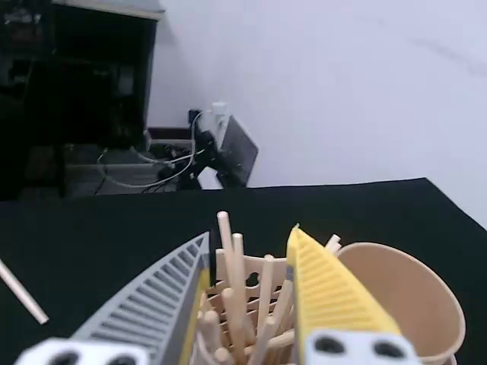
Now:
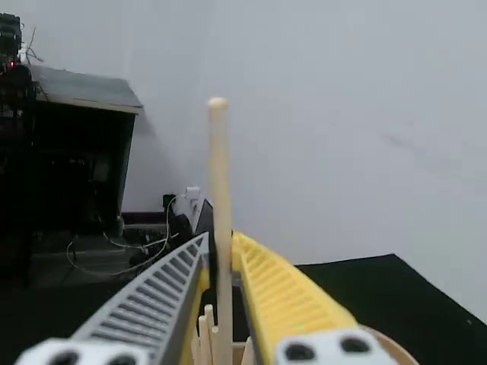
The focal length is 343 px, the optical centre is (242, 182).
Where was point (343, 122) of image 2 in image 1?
[388, 29]
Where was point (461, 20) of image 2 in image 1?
out of view
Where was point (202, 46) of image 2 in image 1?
out of view
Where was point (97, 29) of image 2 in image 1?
out of view
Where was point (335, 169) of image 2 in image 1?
[372, 84]
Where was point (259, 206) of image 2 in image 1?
[287, 124]
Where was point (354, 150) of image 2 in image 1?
[397, 63]
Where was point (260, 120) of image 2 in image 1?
[293, 27]
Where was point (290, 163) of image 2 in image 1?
[323, 77]
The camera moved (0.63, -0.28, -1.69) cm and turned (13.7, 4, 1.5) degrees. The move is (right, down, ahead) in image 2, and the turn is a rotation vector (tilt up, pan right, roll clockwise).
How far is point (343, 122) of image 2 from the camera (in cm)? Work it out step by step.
Same point in image 1: (388, 29)
Lens distortion: small
Without the rotation = (388, 29) rotated by (-13.7, -4, -1.5) degrees = (349, 119)
Disparity in x = 349 - 343 = 6 px, too small to triangulate
Depth by eye ≈ 86.9 cm
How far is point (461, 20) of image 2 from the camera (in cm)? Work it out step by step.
Same point in image 1: out of view, so can't triangulate
Depth by eye ≈ 65.6 cm
